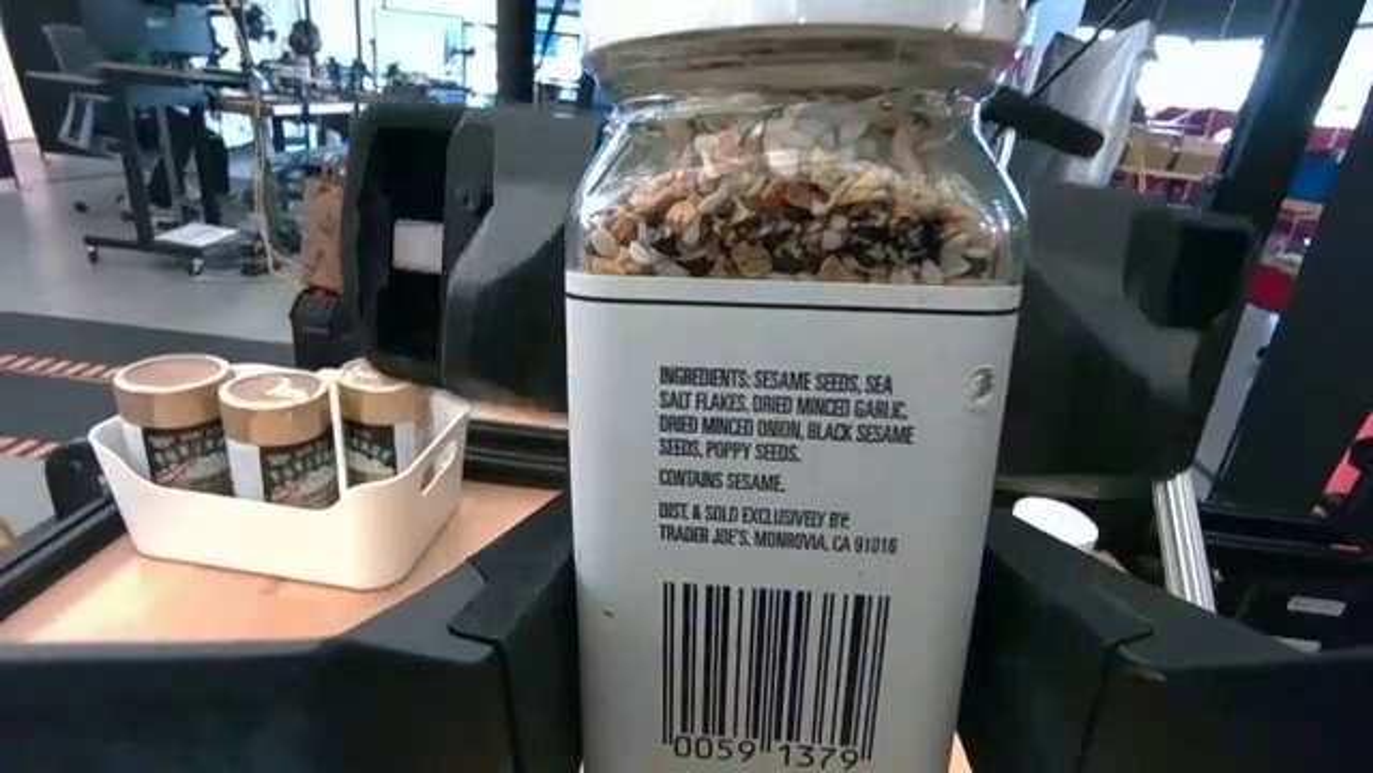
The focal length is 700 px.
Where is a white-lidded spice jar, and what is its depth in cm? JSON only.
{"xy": [273, 404], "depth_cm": 40.1}
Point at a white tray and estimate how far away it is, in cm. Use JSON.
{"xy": [350, 546], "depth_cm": 41.1}
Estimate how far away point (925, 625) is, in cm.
7.3
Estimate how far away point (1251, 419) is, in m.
2.218
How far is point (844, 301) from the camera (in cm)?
6.6
